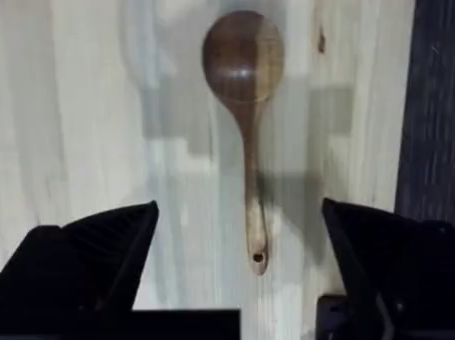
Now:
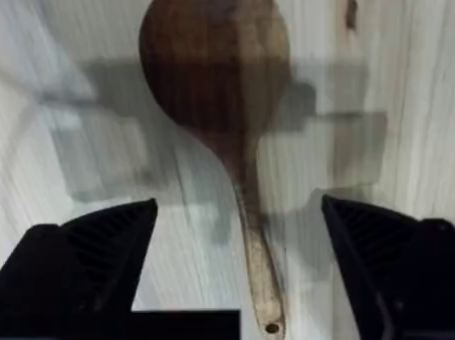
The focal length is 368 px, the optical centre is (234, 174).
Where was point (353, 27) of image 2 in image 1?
[322, 51]
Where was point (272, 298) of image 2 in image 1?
[260, 229]
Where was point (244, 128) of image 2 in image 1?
[254, 104]
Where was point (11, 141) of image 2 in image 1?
[116, 95]
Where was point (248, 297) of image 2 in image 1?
[244, 232]
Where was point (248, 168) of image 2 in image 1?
[254, 131]
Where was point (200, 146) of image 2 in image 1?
[226, 113]
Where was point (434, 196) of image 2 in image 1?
[375, 168]
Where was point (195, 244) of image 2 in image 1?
[213, 182]
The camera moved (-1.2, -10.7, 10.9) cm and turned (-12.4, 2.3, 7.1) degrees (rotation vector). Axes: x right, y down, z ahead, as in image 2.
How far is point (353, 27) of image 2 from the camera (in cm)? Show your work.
Same point in image 1: (322, 51)
Lens distortion: small
Corrected for the turn = (322, 51) rotated by (12.4, -2.3, -7.1) degrees = (292, -55)
Shift in y = -55 - 27 = -82 px
Pixels from centre = -55 - 174 = -229 px
Depth = (focal length * move down - pixels from centre * move ahead) / shift = (368 * (-10.7) - (-229) * 10.9) / (-82) = (-3937.6 - (-2496.1)) / (-82) = -1441.5 / (-82) = 17.6 cm
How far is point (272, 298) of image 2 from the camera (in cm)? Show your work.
Same point in image 1: (260, 229)
Lens distortion: small
Corrected for the turn = (260, 229) rotated by (12.4, -2.3, -7.1) degrees = (247, 146)
Shift in y = 146 - 298 = -152 px
Pixels from centre = 146 - 174 = -28 px
Depth = (focal length * move down - pixels from centre * move ahead) / shift = (368 * (-10.7) - (-28) * 10.9) / (-152) = (-3937.6 - (-305.2)) / (-152) = -3632.4 / (-152) = 23.9 cm
